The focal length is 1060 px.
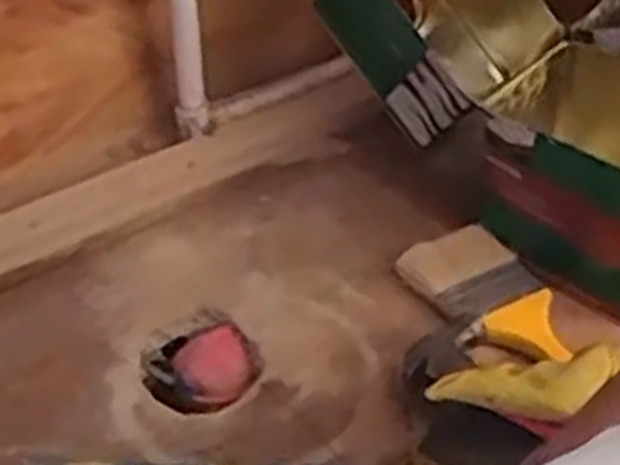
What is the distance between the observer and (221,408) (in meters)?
0.714

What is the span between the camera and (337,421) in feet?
2.235

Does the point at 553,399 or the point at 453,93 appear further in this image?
the point at 453,93

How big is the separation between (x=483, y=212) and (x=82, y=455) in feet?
1.133

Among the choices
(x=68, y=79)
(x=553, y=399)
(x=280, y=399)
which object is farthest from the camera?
(x=68, y=79)

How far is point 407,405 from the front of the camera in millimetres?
653

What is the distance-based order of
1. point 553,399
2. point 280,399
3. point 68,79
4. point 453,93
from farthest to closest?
1. point 68,79
2. point 453,93
3. point 280,399
4. point 553,399

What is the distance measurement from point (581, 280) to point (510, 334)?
86mm

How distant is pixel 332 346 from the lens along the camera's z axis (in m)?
0.733

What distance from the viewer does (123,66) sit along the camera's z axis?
0.913 meters

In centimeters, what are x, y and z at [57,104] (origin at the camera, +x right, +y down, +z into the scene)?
(-19.8, -10.0, 88.8)

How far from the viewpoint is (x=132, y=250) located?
82.8cm

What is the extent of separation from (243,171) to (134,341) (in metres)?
0.197

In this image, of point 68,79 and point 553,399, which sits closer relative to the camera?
point 553,399

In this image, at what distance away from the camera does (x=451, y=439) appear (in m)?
0.613

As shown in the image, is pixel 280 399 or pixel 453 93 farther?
pixel 453 93

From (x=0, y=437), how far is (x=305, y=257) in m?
0.254

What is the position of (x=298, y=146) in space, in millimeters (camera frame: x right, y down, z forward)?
(-8, -72, 915)

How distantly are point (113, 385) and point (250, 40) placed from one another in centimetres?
36.4

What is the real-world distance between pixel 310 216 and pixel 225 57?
0.611 ft

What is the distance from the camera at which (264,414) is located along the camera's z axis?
68.9 cm

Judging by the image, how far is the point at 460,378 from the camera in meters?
0.600

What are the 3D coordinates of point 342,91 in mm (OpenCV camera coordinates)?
(31, -124, 961)
